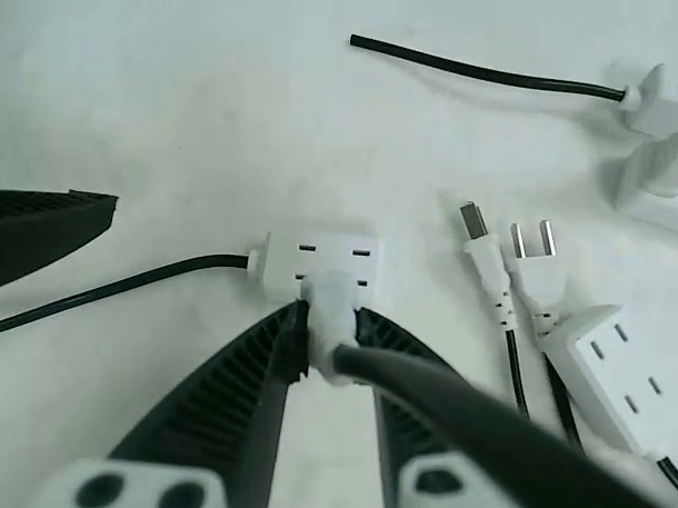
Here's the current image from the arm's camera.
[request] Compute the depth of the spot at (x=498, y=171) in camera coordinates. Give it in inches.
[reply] 8.9 in
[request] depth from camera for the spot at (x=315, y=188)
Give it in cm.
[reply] 22.9 cm
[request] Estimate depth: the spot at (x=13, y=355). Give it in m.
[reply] 0.216 m
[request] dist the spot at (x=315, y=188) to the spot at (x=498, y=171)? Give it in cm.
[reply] 8.4 cm
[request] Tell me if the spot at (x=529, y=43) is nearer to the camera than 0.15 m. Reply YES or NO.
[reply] NO
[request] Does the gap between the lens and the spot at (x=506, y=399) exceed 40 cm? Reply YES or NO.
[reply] NO
